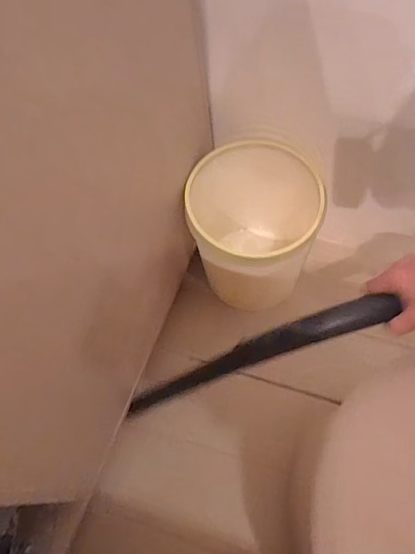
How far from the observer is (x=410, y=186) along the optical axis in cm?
73.3

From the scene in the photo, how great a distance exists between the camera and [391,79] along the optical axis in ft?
1.869

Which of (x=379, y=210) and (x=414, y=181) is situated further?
(x=379, y=210)

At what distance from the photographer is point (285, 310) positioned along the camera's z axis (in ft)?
3.063

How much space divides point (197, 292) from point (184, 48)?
47.9 cm

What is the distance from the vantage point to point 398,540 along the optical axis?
1.372ft

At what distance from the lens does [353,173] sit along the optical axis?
74.6 centimetres

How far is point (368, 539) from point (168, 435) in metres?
0.454

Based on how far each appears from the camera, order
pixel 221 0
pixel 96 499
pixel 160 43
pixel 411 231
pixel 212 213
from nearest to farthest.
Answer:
pixel 221 0
pixel 160 43
pixel 96 499
pixel 411 231
pixel 212 213

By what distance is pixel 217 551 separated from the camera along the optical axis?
0.725 metres

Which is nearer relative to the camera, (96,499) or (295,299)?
(96,499)

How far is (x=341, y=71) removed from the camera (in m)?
0.599

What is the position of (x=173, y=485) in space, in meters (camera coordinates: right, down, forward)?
(-0.053, 0.365, 0.780)

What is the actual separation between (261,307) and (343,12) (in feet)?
1.856

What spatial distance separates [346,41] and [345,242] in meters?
0.446

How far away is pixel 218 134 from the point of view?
758 millimetres

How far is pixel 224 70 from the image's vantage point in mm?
670

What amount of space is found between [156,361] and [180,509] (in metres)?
0.259

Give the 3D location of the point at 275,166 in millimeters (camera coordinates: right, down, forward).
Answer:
(133, -209, 785)

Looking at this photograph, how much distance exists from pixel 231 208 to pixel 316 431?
0.476 m

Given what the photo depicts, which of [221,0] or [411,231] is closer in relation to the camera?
[221,0]

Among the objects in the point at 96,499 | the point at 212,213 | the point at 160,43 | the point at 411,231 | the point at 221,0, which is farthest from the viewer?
the point at 212,213

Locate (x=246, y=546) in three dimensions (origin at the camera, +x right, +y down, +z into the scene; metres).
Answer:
(0.070, 0.449, 0.733)
